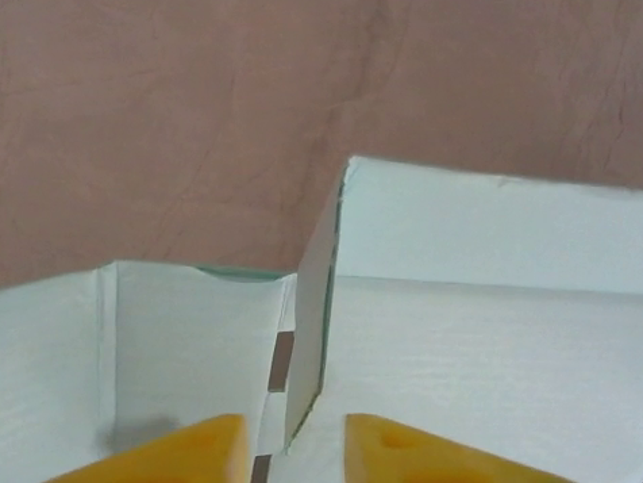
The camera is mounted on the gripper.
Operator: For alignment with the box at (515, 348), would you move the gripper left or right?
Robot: right
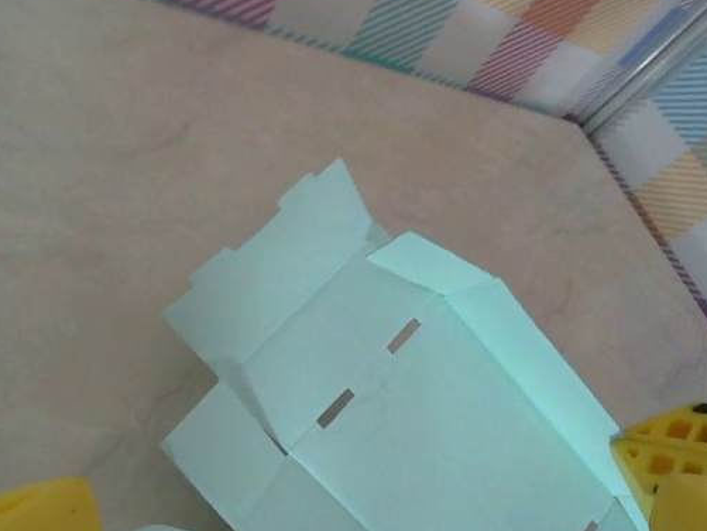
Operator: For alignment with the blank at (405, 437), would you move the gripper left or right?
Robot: right
